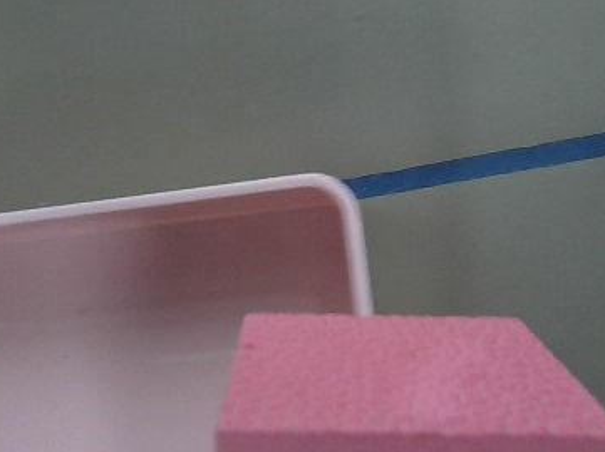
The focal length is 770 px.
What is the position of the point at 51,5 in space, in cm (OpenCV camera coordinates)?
(-12.0, -10.5, 36.5)

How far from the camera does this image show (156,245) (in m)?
0.359

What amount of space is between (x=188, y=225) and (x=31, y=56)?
11.2 centimetres

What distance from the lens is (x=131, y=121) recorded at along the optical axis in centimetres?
36.1

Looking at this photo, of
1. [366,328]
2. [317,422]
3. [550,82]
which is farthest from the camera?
[550,82]

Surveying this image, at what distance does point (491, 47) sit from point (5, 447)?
28.8cm

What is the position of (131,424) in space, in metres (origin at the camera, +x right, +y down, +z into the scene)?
(-0.077, 0.090, 0.364)

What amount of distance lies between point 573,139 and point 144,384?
0.220 metres

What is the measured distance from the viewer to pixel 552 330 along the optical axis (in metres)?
0.335

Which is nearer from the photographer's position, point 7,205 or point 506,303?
point 506,303

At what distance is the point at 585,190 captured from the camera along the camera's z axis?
0.330m

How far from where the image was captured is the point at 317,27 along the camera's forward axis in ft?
1.132

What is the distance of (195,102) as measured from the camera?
14.01 inches

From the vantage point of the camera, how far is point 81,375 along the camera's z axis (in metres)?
0.367

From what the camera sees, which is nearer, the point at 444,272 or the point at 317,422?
the point at 317,422

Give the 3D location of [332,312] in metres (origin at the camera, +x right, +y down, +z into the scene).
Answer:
(0.014, 0.038, 0.349)

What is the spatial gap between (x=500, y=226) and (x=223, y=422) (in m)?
0.246

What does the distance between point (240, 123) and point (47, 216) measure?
11.8 centimetres

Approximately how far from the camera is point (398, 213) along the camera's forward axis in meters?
0.343

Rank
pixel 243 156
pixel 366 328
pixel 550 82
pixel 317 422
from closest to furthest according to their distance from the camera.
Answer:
1. pixel 317 422
2. pixel 366 328
3. pixel 550 82
4. pixel 243 156

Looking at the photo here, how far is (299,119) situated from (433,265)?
0.088 metres

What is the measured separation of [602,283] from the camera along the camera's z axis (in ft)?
1.085

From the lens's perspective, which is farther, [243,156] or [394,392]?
[243,156]
